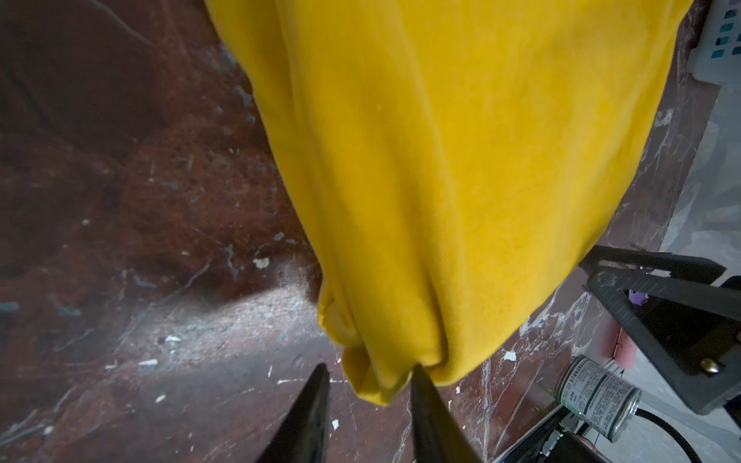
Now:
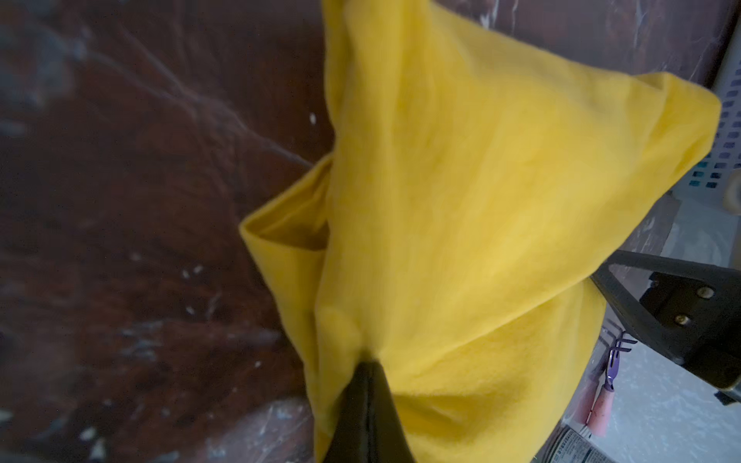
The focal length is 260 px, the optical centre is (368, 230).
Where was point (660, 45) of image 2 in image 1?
out of view
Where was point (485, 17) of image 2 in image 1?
out of view
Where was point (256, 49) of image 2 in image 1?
out of view
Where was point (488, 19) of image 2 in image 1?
out of view
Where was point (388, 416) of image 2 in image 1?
on the gripper
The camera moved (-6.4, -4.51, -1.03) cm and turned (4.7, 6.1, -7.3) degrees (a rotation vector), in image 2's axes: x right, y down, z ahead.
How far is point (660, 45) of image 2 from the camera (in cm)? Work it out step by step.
Same point in image 1: out of view, so can't triangulate
Depth ≈ 19.5 cm
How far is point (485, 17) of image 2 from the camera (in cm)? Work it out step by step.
Same point in image 1: out of view, so can't triangulate
Depth ≈ 9.1 cm
